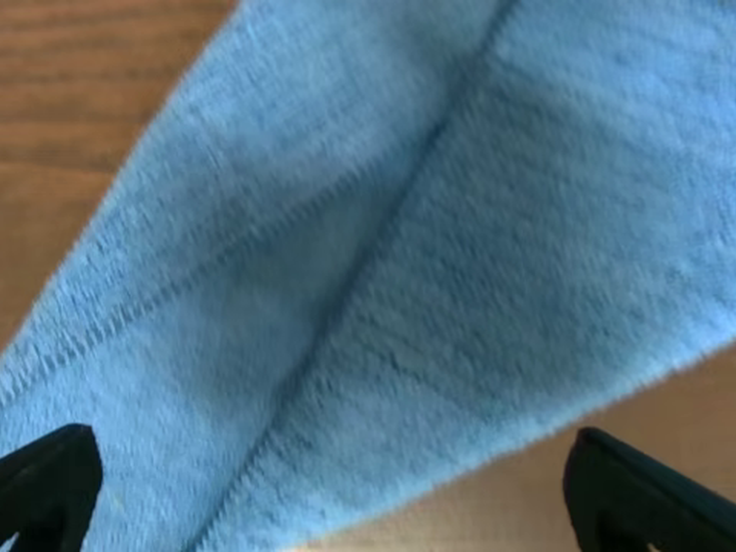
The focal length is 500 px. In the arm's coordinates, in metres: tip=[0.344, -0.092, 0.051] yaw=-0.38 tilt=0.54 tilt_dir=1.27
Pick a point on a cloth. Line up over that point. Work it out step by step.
Cloth: pixel (456, 213)
Where the gripper would land: (333, 408)
Gap right in the image ~ 0.034 m
Gap up in the image ~ 0.057 m
Image right, in the arm's axes = (cos(yaw), sin(yaw)) = (cos(-0.38), sin(-0.38)) = (0.929, -0.371)
Image up, in the arm's axes = (-sin(yaw), cos(yaw)) = (0.371, 0.929)
Move = gap right * image right + gap up * image up = 0.034 * (0.929, -0.371) + 0.057 * (0.371, 0.929) = (0.053, 0.040) m
New position = tip + move = (0.344, -0.092) + (0.053, 0.040) = (0.397, -0.052) m
Length of the move = sqrt(0.053**2 + 0.040**2) = 0.066 m
Lined up already (within 0.02 m)? 0.066 >= 0.02, so no
